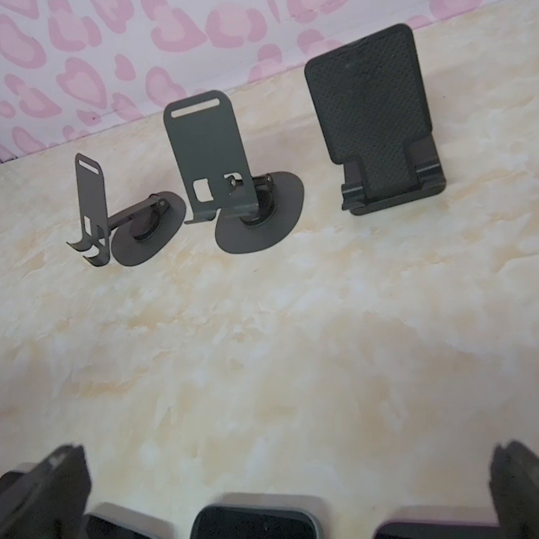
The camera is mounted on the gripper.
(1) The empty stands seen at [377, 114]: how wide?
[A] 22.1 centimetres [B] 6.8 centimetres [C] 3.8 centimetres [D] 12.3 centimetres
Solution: B
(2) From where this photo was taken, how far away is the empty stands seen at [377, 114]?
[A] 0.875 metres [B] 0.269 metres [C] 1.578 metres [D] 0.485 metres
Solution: B
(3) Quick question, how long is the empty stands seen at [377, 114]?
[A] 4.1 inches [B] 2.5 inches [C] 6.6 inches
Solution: A
